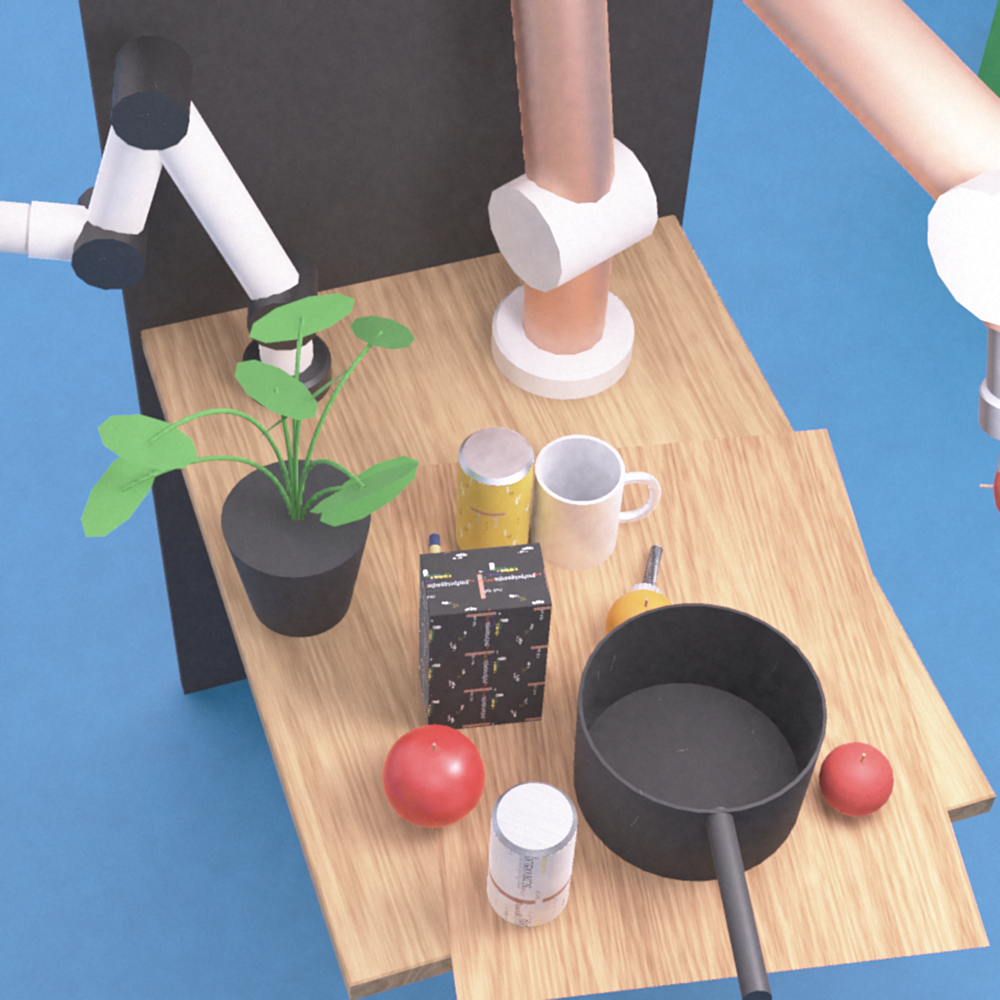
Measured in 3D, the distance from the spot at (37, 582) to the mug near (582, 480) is one hundred centimetres.
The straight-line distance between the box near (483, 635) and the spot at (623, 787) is seventeen centimetres.
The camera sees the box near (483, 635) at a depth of one hundred seventy-one centimetres.
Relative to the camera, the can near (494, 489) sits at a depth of one hundred eighty-four centimetres.
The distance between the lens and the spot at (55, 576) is two hundred seventy centimetres.
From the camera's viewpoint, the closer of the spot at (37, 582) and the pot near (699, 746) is the pot near (699, 746).
